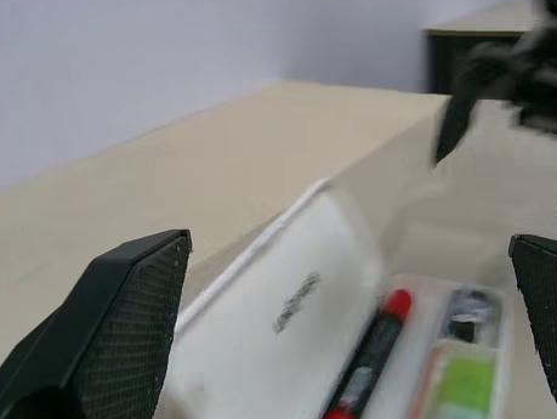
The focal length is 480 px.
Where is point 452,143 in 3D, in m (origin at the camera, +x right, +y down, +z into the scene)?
(0.107, -0.041, 0.289)

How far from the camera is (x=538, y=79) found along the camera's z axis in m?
0.257

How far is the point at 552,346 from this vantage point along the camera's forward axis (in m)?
0.082

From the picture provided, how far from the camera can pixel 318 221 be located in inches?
10.85

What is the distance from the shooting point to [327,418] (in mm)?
240

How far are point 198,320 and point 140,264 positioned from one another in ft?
0.418

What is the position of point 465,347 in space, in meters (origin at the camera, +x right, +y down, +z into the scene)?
(0.113, 0.084, 0.280)

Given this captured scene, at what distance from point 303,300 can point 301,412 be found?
5.6 centimetres

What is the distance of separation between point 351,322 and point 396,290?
0.209 ft

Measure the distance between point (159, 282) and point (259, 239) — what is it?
0.503 ft

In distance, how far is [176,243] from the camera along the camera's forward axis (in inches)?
3.82

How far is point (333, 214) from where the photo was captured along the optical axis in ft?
0.941

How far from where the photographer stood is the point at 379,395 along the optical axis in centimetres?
25.8

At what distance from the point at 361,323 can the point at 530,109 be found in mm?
162

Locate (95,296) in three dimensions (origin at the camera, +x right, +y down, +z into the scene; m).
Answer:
(-0.026, 0.012, 0.070)

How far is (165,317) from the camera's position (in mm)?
89

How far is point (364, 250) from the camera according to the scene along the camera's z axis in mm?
306

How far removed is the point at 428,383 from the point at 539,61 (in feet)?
0.626
